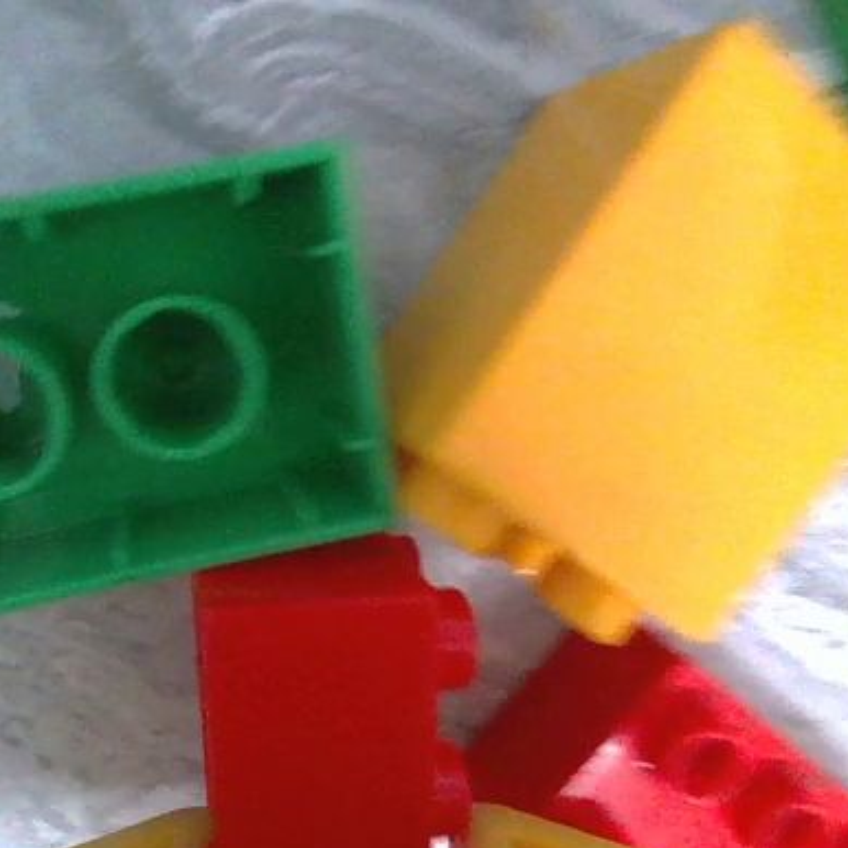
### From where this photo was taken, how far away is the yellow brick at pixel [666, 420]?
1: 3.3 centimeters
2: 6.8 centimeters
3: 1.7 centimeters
2

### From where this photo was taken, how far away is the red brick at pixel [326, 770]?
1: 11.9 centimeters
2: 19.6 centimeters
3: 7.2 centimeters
3

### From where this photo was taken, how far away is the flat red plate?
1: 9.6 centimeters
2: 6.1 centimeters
1

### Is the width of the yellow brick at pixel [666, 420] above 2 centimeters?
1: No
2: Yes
2

